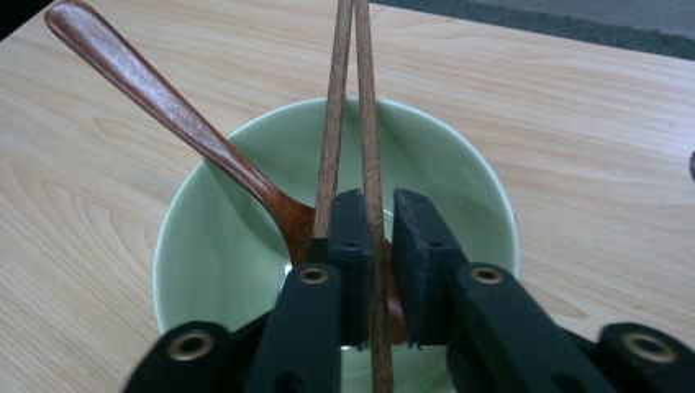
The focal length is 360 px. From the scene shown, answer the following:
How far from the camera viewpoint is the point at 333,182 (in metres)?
0.109

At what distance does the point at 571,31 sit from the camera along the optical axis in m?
1.080

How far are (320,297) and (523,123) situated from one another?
0.200m

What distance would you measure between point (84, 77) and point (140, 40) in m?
0.054

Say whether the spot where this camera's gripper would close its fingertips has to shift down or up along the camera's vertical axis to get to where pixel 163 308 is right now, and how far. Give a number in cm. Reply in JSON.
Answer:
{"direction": "down", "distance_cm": 2.9}

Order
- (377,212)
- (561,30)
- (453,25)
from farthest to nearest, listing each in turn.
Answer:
(561,30), (453,25), (377,212)

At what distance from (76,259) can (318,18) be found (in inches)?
9.40

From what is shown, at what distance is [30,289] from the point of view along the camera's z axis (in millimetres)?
196

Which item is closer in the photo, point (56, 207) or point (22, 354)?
point (22, 354)

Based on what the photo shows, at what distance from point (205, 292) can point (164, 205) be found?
102 mm

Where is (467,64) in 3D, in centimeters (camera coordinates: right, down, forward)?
(8.4, -9.1, 24.5)

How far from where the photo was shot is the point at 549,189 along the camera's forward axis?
7.59 inches

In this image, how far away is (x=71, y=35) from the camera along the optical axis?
12.5cm

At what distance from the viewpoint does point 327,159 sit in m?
0.112

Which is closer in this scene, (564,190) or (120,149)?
(564,190)

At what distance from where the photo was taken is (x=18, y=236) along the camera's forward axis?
0.214 metres

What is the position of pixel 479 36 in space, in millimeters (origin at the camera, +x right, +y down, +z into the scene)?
(97, -116, 258)

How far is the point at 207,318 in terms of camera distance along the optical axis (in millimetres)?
128

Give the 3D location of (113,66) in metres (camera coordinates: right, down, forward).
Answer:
(-0.085, -0.047, 0.129)

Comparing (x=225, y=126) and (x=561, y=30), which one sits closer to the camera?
(x=225, y=126)

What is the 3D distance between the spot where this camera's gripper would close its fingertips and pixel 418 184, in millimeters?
52

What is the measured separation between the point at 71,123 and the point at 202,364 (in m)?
0.284

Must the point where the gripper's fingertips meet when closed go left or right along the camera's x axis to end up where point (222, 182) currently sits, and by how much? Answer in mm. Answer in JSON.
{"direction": "left", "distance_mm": 60}

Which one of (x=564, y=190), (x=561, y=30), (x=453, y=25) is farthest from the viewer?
(x=561, y=30)

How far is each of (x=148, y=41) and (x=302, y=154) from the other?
228 millimetres

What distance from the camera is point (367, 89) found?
12.6cm

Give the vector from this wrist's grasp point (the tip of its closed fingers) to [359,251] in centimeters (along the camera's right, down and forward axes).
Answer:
(-0.6, 0.5, -3.8)
